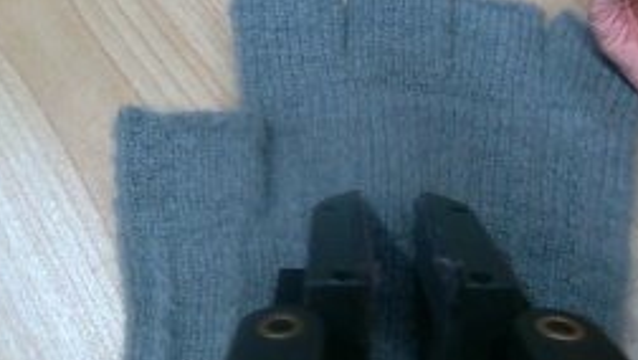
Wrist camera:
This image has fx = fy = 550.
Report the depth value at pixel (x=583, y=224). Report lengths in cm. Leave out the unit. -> 9.5
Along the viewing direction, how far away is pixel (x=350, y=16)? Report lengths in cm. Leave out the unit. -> 11.2
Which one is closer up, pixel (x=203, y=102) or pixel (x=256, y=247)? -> pixel (x=256, y=247)
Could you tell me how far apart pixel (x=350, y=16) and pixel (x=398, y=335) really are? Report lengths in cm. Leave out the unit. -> 6.3
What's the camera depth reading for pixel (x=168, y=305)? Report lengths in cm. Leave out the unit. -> 9.6
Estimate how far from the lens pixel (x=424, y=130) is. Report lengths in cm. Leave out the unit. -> 10.2
